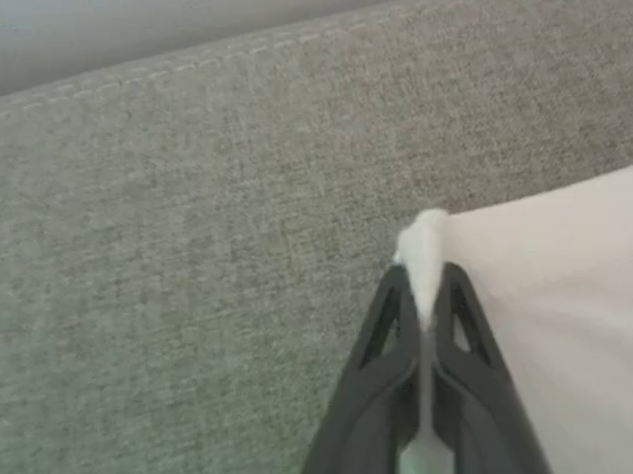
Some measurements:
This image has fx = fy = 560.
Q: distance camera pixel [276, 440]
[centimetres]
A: Its depth is about 11.0 cm.
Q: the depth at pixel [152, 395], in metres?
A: Maybe 0.116 m.
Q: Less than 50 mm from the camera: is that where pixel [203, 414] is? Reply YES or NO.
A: NO
